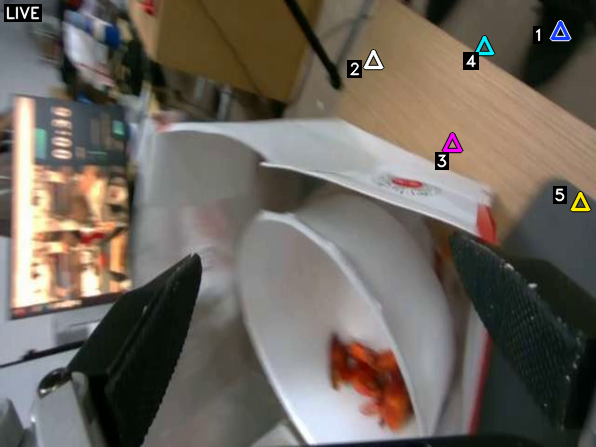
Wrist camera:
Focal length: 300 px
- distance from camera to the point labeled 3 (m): 0.366
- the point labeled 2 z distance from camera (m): 0.457
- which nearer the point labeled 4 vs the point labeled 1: point labeled 1
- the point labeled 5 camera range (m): 0.277
